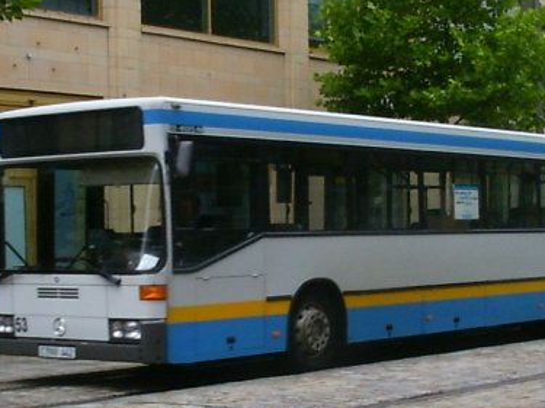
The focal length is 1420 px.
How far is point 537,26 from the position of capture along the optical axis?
28322 millimetres

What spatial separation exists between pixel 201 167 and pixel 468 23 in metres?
15.0

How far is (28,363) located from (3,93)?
8065 millimetres

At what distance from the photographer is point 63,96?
25483 millimetres

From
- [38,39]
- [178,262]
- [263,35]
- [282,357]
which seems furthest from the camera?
[263,35]

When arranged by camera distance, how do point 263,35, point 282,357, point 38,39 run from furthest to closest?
1. point 263,35
2. point 38,39
3. point 282,357

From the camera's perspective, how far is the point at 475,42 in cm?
2716

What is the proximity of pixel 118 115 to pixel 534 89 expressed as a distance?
15.3 m

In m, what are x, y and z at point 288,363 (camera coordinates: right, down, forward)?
(0.17, 1.72, 15.29)

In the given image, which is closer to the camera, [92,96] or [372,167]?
[372,167]

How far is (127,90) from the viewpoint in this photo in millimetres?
26505

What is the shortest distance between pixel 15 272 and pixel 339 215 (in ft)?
12.4

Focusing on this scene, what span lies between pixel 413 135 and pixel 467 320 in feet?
8.74

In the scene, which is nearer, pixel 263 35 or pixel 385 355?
pixel 385 355

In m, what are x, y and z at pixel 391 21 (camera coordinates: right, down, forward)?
(2.33, -3.58, 27.78)

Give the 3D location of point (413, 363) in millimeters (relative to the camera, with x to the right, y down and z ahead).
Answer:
(1636, 1856, 16421)

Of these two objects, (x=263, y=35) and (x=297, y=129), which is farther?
(x=263, y=35)

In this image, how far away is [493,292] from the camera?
61.6 ft

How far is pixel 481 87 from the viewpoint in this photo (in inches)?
1069

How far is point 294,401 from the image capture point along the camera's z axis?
41.6 feet

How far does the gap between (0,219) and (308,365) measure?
3.64m

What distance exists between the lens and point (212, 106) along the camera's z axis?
1435cm

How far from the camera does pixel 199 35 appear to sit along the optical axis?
2836 cm
